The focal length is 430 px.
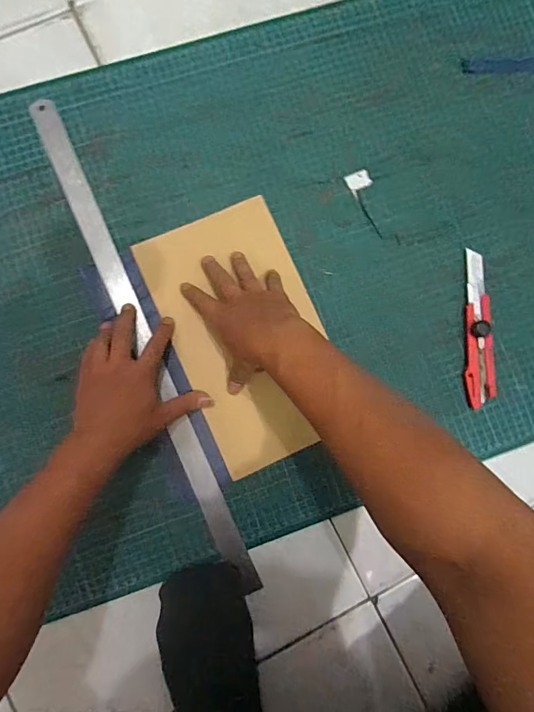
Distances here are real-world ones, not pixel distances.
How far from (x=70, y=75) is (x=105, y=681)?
0.71 metres

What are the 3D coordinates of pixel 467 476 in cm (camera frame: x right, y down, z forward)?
(12.0, 7.2, 25.5)

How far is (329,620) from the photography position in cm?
49.2

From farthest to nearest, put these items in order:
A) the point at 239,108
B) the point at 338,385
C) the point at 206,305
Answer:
the point at 239,108 > the point at 206,305 > the point at 338,385

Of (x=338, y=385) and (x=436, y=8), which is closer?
(x=338, y=385)

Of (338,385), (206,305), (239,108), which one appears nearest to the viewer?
(338,385)

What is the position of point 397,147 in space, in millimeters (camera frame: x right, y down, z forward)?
(164, -262, 535)

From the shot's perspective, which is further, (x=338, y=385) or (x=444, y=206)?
(x=444, y=206)

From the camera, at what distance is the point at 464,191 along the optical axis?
0.53 m

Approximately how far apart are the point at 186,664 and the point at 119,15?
2.503 ft

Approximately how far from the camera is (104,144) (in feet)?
1.67

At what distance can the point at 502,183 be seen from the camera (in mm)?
536

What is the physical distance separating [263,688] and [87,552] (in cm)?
24.3

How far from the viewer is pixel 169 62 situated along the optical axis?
0.53 metres

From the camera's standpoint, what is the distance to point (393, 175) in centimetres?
53.3

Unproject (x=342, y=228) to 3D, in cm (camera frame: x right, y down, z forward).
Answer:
(9.4, -15.8, 52.7)

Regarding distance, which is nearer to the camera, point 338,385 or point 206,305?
point 338,385

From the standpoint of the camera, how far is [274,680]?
0.47 meters

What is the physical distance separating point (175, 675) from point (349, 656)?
0.19 metres

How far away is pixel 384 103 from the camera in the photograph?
0.53 meters

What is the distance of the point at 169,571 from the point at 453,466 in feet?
1.19

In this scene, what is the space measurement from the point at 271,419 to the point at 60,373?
252mm

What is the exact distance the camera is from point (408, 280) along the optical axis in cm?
52.7
